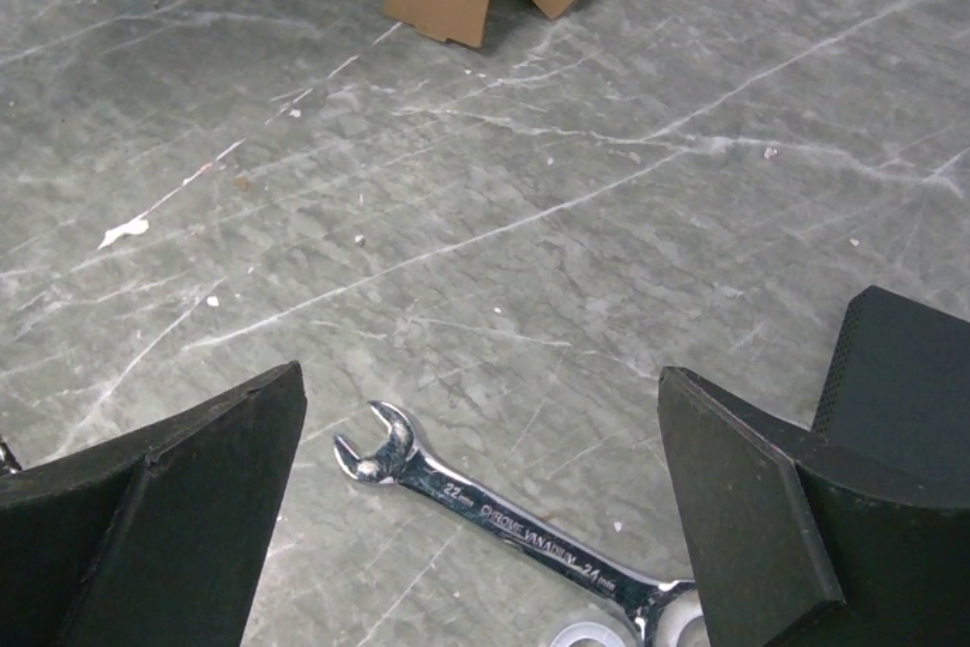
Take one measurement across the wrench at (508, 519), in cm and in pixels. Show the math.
Physical size ≈ 16.1 cm
Edges: (381, 446), (662, 609)
Size in pixels = √((662 − 381)² + (609 − 446)²) = 325 px
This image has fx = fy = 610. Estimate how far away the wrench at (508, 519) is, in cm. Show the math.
Distance from the camera = focal length × physical size ÷ size in pixels = 610 × 16.1 ÷ 325 = 30.2 cm
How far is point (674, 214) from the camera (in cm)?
37.7
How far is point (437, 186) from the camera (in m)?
0.391
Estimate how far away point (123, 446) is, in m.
0.094
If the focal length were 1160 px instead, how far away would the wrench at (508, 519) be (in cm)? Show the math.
Distance from the camera = focal length × physical size ÷ size in pixels = 1160 × 16.1 ÷ 325 = 57.5 cm
